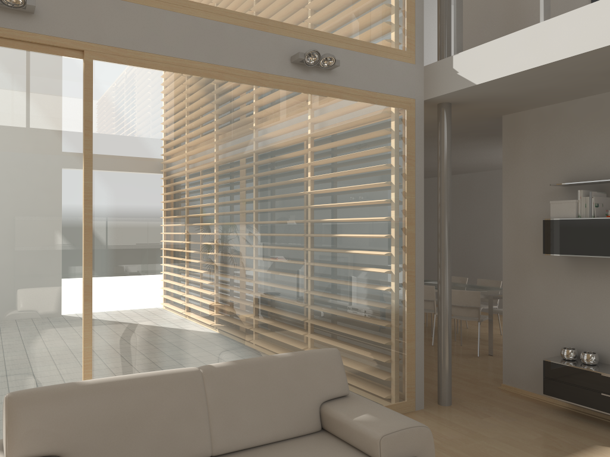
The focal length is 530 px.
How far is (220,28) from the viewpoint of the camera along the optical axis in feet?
12.0

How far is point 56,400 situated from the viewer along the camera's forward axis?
93.0 inches

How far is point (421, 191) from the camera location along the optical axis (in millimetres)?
4609

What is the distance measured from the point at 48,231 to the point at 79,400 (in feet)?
3.78

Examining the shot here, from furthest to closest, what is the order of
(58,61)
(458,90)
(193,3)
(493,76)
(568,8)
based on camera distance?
(568,8), (458,90), (493,76), (193,3), (58,61)

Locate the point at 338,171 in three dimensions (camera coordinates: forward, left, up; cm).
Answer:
(416, -26, 45)

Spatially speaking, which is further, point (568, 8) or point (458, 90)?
point (568, 8)

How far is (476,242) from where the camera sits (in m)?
10.3

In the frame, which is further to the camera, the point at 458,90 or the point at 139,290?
the point at 458,90

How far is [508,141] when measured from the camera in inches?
204

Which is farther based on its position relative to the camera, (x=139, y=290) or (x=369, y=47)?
(x=369, y=47)

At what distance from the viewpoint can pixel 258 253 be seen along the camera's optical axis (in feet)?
12.4

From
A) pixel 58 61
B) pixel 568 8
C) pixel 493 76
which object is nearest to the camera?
pixel 58 61

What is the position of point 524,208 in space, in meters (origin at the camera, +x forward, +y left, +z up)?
(5.02, -2.09, 0.19)

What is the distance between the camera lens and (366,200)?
14.1ft

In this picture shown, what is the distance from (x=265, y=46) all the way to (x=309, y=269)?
1.68m

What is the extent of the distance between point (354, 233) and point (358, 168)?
1.72 feet

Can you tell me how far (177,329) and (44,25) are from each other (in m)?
2.01

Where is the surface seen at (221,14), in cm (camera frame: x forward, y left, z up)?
(365, 57, 148)

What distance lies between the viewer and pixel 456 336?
7788 millimetres

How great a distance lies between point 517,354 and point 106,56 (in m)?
4.38

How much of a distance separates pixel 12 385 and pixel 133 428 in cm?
103

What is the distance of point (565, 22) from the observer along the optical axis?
3.50 m
